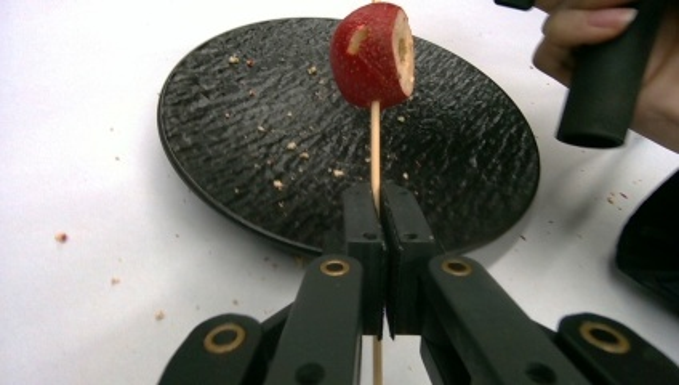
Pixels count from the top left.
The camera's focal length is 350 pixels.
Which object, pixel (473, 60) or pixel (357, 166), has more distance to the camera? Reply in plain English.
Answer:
From the camera's viewpoint, the farther of pixel (473, 60) and pixel (357, 166) is pixel (473, 60).
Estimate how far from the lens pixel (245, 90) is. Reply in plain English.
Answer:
Pixel (245, 90) sits 0.206 metres from the camera.
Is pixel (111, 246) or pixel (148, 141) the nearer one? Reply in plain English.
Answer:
When pixel (111, 246) and pixel (148, 141) are compared by distance to the camera, the closer is pixel (111, 246).
